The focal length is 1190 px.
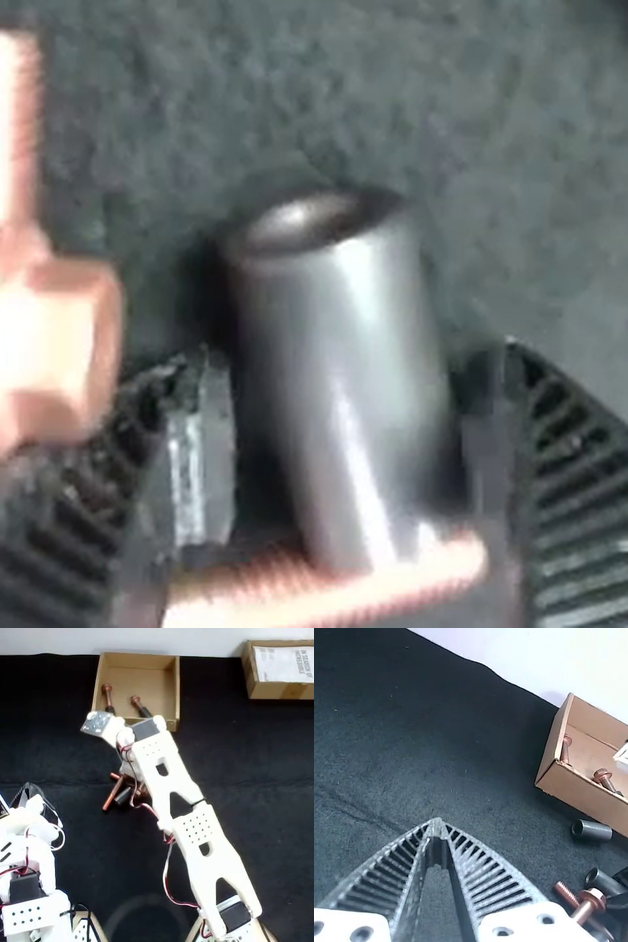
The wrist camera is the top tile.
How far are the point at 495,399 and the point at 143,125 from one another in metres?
0.04

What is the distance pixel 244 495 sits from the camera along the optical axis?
0.420 ft

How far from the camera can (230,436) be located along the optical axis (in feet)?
0.41

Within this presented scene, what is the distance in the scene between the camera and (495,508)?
0.12 metres

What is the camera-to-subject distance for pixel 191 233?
121mm

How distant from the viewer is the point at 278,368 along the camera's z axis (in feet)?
0.37

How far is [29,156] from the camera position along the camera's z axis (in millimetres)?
113

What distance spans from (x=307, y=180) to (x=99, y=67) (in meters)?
0.02

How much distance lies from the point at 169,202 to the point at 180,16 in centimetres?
1.9

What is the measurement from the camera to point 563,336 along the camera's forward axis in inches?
5.16

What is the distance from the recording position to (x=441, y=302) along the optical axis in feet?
0.42

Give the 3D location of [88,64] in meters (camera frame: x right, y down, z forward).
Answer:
(-0.022, -0.024, 0.113)

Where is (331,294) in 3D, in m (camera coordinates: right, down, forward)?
(0.002, -0.002, 0.109)

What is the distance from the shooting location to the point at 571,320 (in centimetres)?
13.0

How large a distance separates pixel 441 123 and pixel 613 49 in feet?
0.06

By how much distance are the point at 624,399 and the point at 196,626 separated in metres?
0.05

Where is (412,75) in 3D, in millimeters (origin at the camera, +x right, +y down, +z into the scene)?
(10, -24, 117)
